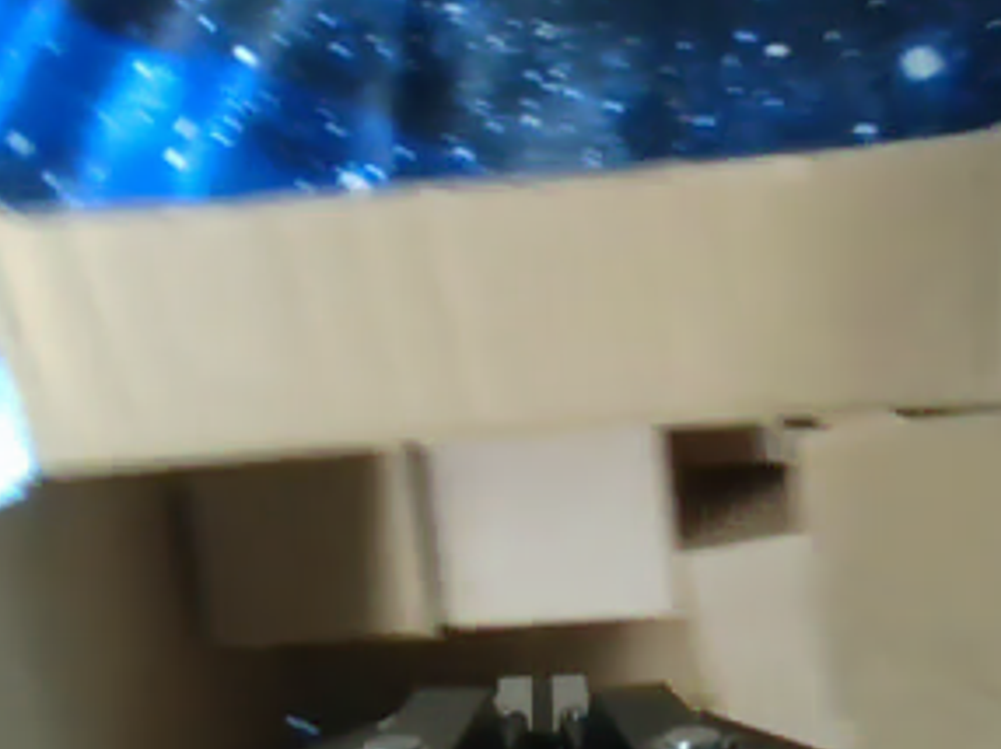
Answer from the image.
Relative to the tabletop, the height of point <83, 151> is zero millimetres.
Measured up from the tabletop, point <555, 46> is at zero millimetres.
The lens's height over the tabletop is four hundred twenty-eight millimetres.
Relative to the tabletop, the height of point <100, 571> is one hundred eleven millimetres.
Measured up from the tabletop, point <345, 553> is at sixty-six millimetres.
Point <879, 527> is one hundred forty-two millimetres above the tabletop.
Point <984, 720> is one hundred forty-one millimetres above the tabletop.
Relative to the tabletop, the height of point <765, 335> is one hundred fifty millimetres.
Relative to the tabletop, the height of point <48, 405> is one hundred forty-five millimetres.
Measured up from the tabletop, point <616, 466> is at sixty-four millimetres.
